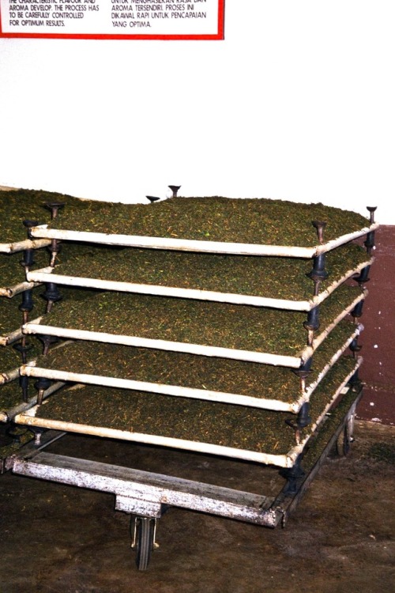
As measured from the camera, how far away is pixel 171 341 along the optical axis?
3.75 meters

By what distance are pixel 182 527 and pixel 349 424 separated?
1.51 meters

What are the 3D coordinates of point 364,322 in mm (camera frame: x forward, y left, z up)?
(5520, -1188, -188)

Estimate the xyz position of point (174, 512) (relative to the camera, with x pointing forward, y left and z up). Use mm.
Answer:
(4512, 131, -1256)

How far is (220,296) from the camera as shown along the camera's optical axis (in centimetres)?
367

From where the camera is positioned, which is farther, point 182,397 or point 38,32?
point 38,32

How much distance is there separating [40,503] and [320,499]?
1662 millimetres

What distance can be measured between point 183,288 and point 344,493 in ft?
6.10

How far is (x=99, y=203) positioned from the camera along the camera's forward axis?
5211 millimetres

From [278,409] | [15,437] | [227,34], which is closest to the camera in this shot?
[278,409]

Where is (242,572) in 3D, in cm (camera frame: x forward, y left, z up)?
(389, -23, -138)

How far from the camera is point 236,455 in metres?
3.75

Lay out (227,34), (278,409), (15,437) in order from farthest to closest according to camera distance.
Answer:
(227,34)
(15,437)
(278,409)

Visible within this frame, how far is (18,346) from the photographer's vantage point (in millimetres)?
4254

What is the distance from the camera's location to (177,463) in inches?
191

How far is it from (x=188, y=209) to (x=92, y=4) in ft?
7.77

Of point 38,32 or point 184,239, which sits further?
point 38,32

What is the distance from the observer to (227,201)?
462 cm

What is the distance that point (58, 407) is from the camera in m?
4.16

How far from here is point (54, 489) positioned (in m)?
4.73

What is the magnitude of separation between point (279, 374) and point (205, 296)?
0.57 meters

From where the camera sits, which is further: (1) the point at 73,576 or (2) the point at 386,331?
(2) the point at 386,331

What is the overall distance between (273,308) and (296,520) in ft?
4.19
